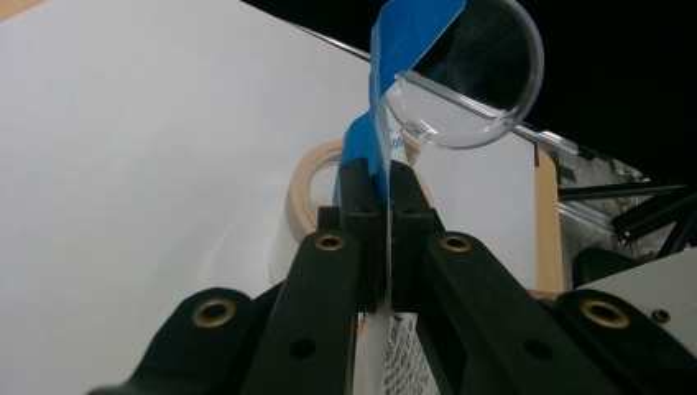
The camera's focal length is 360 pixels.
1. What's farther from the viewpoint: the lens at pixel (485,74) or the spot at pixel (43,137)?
the spot at pixel (43,137)
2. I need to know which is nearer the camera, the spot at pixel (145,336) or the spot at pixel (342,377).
the spot at pixel (342,377)
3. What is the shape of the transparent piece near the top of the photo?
Round and disc-like
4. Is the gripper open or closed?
The gripper is closed, with its jaws brought together around an item.
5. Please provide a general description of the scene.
A black gripper with brass-coloured fittings reaches over a white surface, with a blue and white item between its jaws. A clear round piece is visible near the top of that item, and a round object with a beige rim lies behind the jaws. The background to the upper right is dark.
